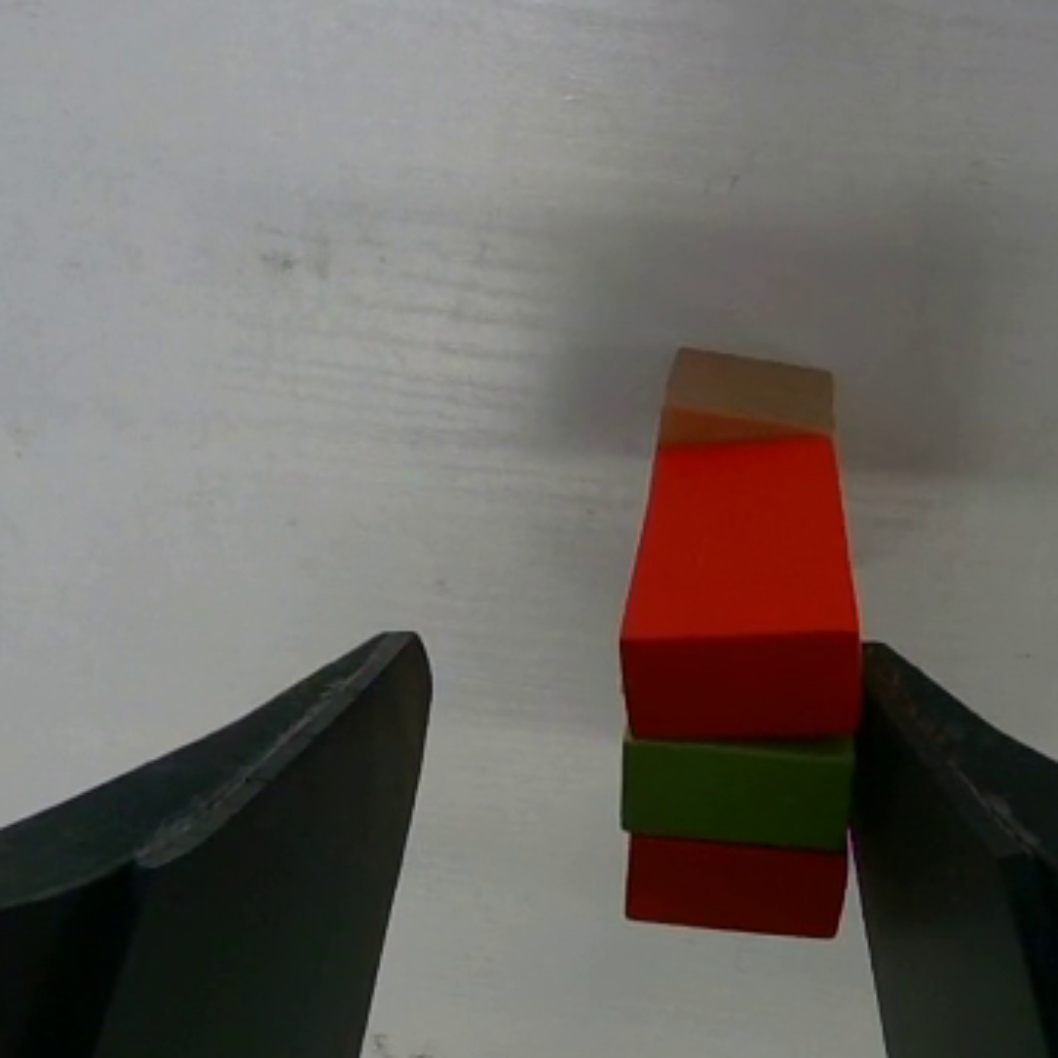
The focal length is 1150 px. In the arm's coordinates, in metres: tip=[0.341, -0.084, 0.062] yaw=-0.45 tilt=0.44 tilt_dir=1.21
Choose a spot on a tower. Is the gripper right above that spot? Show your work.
Tower: pixel (743, 661)
Where the gripper would land: (629, 662)
Gap right in the picture ~ 0.015 m
Gap up in the picture ~ 0.017 m
Picture right, in the arm's axes = (cos(yaw), sin(yaw)) = (cos(-0.45), sin(-0.45)) = (0.900, -0.435)
Picture up, in the arm's axes = (-sin(yaw), cos(yaw)) = (0.435, 0.900)
Move = gap right * picture right + gap up * picture up = 0.015 * (0.900, -0.435) + 0.017 * (0.435, 0.900) = (0.021, 0.009) m
New position = tip + move = (0.341, -0.084) + (0.021, 0.009) = (0.362, -0.075) m
Length of the move = sqrt(0.021**2 + 0.009**2) = 0.023 m
Lined up (within 0.02 m)? 0.023 >= 0.02, so no
